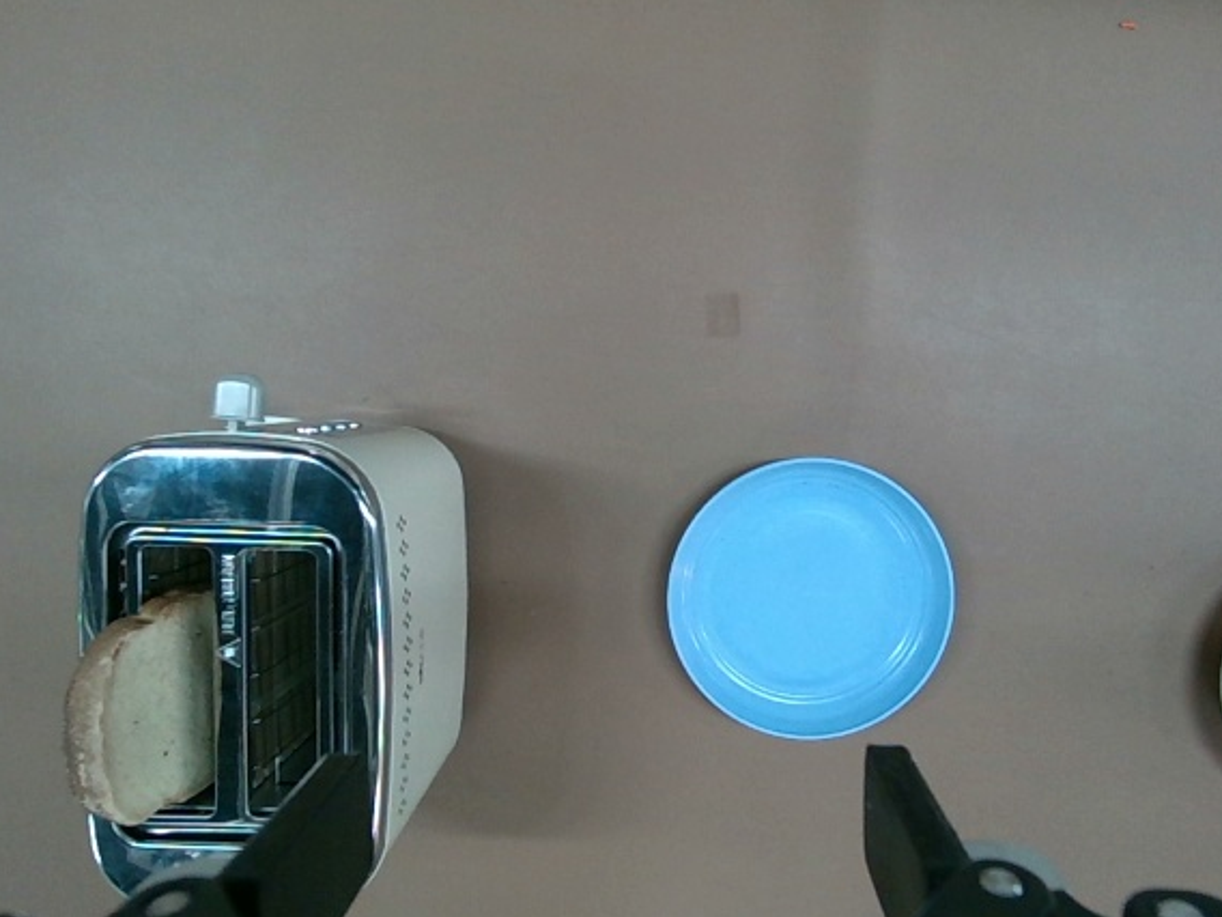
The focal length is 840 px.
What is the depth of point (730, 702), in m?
0.587
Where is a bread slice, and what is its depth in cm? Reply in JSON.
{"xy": [145, 685], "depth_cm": 39.4}
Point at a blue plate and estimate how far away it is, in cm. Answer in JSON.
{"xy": [810, 573], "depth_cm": 59.1}
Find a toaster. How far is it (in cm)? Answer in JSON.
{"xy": [317, 528], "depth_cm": 40.8}
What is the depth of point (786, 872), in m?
0.615
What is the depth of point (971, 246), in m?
0.581
